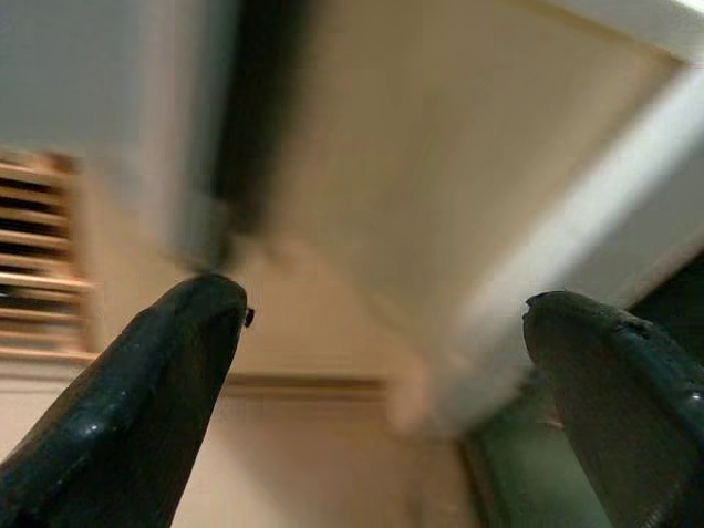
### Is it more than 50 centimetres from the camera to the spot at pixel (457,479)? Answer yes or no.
yes

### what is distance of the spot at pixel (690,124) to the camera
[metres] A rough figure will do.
0.44 metres

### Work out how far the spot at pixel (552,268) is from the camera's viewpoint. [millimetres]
587 millimetres

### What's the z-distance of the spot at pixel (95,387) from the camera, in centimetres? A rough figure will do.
6 centimetres

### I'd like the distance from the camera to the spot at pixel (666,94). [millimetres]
448 millimetres

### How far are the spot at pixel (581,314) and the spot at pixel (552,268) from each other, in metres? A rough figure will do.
0.55 metres

